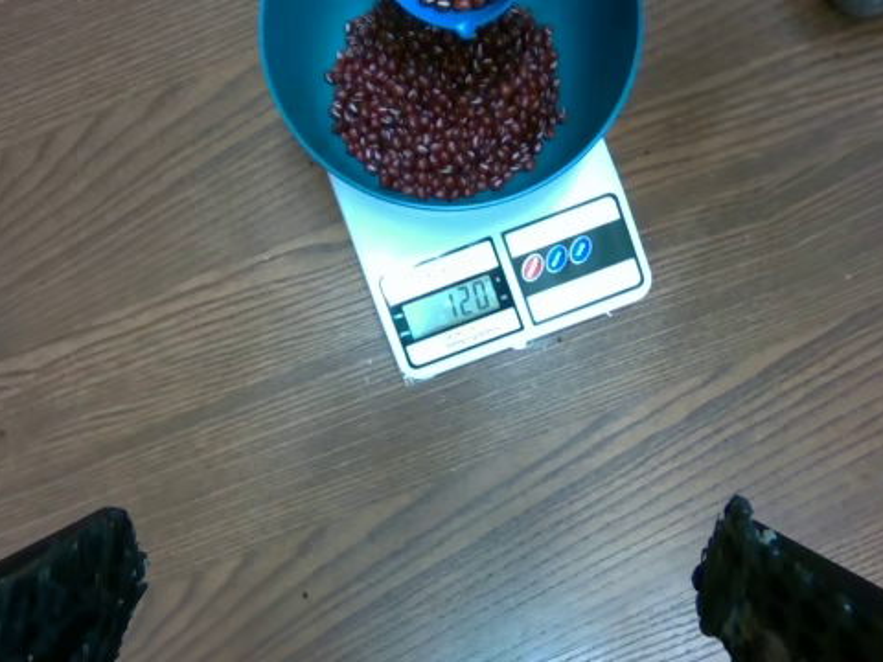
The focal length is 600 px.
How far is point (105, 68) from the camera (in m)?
0.367
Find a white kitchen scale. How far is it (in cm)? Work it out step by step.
Location: (501, 273)
Edge pixels: (368, 281), (624, 196)
Apparent size = √((624 − 368)² + (281 − 196)²) = 270 px
Physical size ≈ 15.2 cm
Distance = focal length × physical size / apparent size = 600 × 15.2 / 270 = 33.8 cm
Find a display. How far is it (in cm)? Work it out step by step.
Location: (464, 302)
Edge pixels: (408, 323), (494, 290)
Apparent size = √((494 − 408)² + (323 − 290)²) = 92 px
Physical size ≈ 5.2 cm
Distance = focal length × physical size / apparent size = 600 × 5.2 / 92 = 33.9 cm
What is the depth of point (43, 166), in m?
0.365
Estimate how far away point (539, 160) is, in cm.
30.9
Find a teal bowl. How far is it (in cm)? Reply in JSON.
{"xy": [596, 26], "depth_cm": 29.3}
